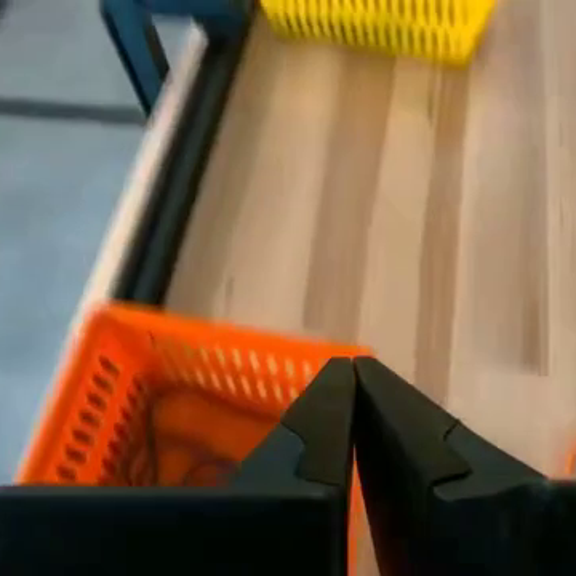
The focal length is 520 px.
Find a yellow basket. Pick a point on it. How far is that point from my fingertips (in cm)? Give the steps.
Where the fingertips would meet: pixel (357, 383), depth ≈ 11.0 cm
Yellow basket: pixel (428, 29), depth ≈ 29.9 cm
Ahead = object depth − fingertip depth = 29.9 − 11.0 = 18.9 cm
Right of the fingertips ≈ 5.9 cm
Down from the fingertips ≈ -17.2 cm
Total distance = √(ahead² + right² + down²) = √(18.9² + 5.9² + (-17.2)²) = 26.2 cm
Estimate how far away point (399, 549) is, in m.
0.07
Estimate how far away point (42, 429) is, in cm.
17.9
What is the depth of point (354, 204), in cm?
27.6
